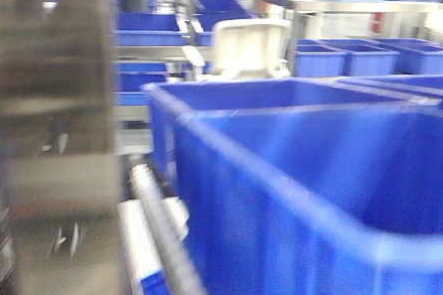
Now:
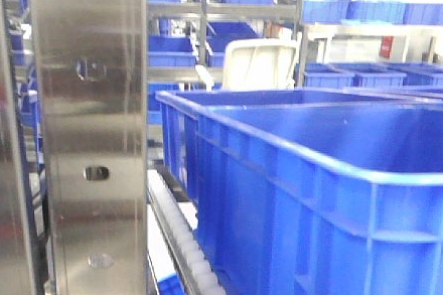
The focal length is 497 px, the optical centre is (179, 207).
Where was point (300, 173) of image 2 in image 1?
[294, 224]
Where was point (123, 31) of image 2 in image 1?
[92, 101]
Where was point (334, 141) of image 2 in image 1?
[328, 146]
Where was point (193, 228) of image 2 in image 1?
[182, 239]
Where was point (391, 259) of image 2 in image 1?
out of view
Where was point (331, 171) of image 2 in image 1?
[330, 234]
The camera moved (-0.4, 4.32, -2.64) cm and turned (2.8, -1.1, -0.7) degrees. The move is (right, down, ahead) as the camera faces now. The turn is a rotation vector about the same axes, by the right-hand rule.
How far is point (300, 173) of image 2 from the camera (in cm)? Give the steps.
Same point in image 1: (294, 224)
Lens distortion: small
With the camera's turn undone = (294, 224) rotated by (-2.8, 1.1, 0.7) degrees = (304, 250)
Parallax in y = 250 - 173 = 77 px
Pixels from centre = 250 - 207 = 43 px
Depth = (focal length × move down - pixels from centre × move ahead) / parallax = (497 × 4.32 - 43 × (-2.64)) / 77 = (2147.04 - (-113.52)) / 77 = 2260.56 / 77 = 29.4 cm
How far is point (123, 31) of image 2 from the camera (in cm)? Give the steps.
Same point in image 1: (92, 101)
Lens distortion: small
With the camera's turn undone = (92, 101) rotated by (-2.8, 1.1, 0.7) degrees = (104, 125)
Parallax in y = 125 - 31 = 94 px
Pixels from centre = 125 - 207 = -82 px
Depth = (focal length × move down - pixels from centre × move ahead) / parallax = (497 × 4.32 - (-82) × (-2.64)) / 94 = (2147.04 - 216.48) / 94 = 1930.56 / 94 = 20.5 cm
